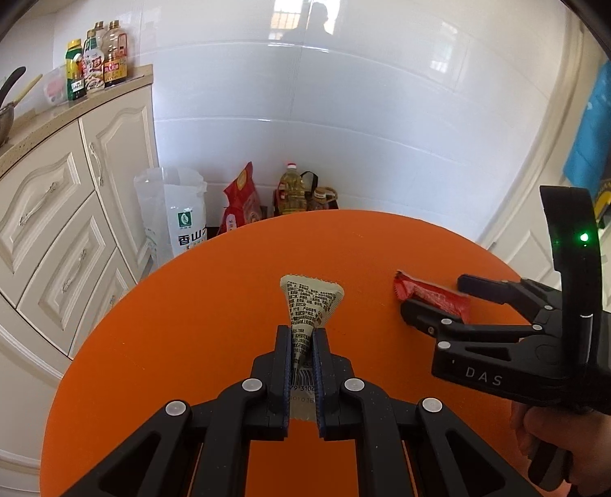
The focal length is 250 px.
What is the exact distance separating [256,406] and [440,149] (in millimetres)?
694

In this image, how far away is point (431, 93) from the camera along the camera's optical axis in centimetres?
45.7

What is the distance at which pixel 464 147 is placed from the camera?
550mm

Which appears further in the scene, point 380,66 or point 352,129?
point 352,129

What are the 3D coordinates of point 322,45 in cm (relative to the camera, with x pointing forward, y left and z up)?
(39.9, -3.9, 41.8)

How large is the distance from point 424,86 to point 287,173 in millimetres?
409

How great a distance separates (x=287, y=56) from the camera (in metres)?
0.416

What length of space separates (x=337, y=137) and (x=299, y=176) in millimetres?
143

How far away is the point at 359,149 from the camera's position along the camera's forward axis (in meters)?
0.581

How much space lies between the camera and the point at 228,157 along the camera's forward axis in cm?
59.1

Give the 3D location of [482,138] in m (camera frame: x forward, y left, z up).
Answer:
(0.520, -0.484, 0.305)

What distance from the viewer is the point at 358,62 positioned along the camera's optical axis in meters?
0.423

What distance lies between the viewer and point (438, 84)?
1.438 ft

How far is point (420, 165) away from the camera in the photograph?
1.985 ft

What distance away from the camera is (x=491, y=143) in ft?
1.724

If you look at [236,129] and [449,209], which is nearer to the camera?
[236,129]

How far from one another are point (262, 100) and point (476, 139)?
0.560 metres

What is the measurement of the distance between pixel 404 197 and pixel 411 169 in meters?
0.092

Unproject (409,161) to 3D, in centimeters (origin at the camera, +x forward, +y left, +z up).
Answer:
(59.9, -27.4, 22.9)

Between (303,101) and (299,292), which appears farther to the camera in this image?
(303,101)

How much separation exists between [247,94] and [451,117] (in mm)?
489

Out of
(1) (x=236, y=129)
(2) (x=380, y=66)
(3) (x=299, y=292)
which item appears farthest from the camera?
(1) (x=236, y=129)

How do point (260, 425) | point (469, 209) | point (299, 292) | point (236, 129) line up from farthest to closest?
point (469, 209)
point (236, 129)
point (299, 292)
point (260, 425)
